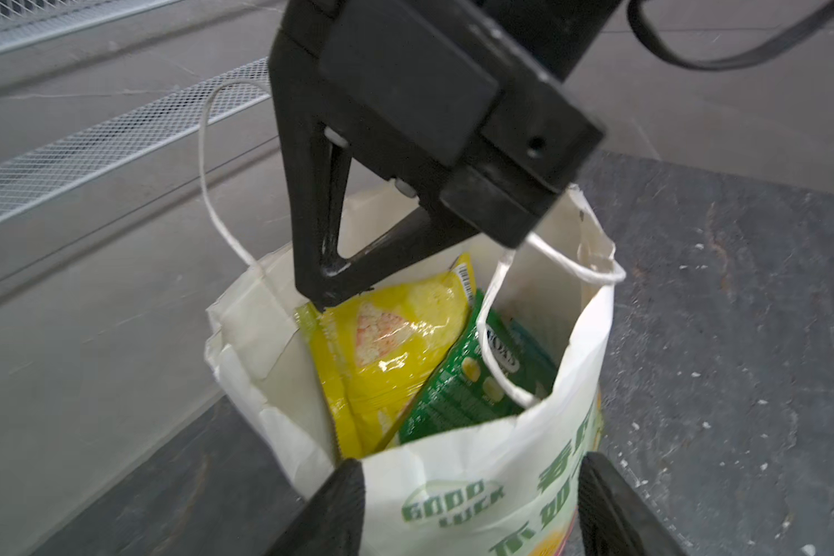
Need to move the gripper away from the yellow chip bag at x=381, y=340 — which way sideways should it go?
Answer: Right.
Would the teal packet at x=462, y=398 be too far away for the gripper fingertips to reach if they can move at most 6.4 cm in a straight line? Answer yes or no.
Answer: Yes.
